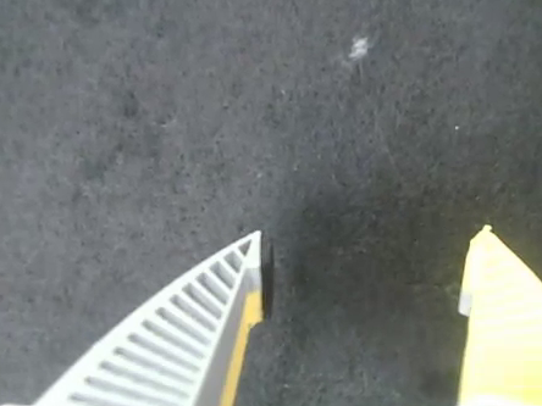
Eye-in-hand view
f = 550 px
Looking at this photo, what's the depth of the spot at pixel (513, 85)?
A: 8.7 cm B: 6.1 cm C: 12.5 cm
Answer:
C
Can you tell if the spot at pixel (294, 366) is more than 30 cm away from the camera?
A: Yes B: No
Answer:
B
Depth to the spot at pixel (193, 245), please.
A: 14.1 cm B: 7.5 cm
Answer:
A
